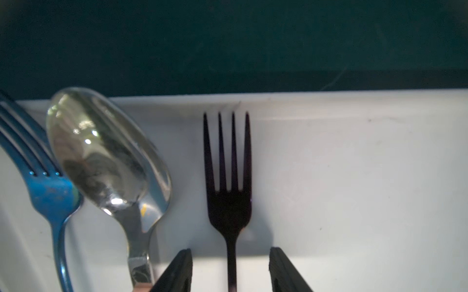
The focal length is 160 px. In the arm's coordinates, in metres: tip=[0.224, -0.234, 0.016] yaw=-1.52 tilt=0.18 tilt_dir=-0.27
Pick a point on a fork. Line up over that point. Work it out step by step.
Fork: pixel (227, 202)
Going straight down, the gripper lands at: (232, 241)
Gap right in the image ≈ -0.002 m
Gap up in the image ≈ 0.025 m
Image right, in the arm's axes = (cos(yaw), sin(yaw)) = (cos(-1.52), sin(-1.52)) = (0.051, -0.999)
Image up, in the arm's axes = (-sin(yaw), cos(yaw)) = (0.999, 0.051)
Move = gap right × image right + gap up × image up = -0.002 × (0.051, -0.999) + 0.025 × (0.999, 0.051) = (0.025, 0.003) m
Goal = tip + move = (0.224, -0.234) + (0.025, 0.003) = (0.249, -0.231) m
Distance to move = √(0.025² + 0.003²) = 0.025 m
Lined up already (within 0.02 m)? 0.025 ≥ 0.02, so no
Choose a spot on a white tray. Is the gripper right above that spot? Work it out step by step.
White tray: pixel (355, 177)
Going straight down, the gripper lands at: (232, 241)
Gap right in the image ≈ 0.068 m
Gap up in the image ≈ 0.037 m
Image right, in the arm's axes = (cos(yaw), sin(yaw)) = (cos(-1.52), sin(-1.52)) = (0.051, -0.999)
Image up, in the arm's axes = (-sin(yaw), cos(yaw)) = (0.999, 0.051)
Move = gap right × image right + gap up × image up = 0.068 × (0.051, -0.999) + 0.037 × (0.999, 0.051) = (0.040, -0.066) m
Goal = tip + move = (0.224, -0.234) + (0.040, -0.066) = (0.264, -0.300) m
Distance to move = √(0.040² + (-0.066)²) = 0.077 m
Lined up (within 0.02 m)? 0.077 ≥ 0.02, so no
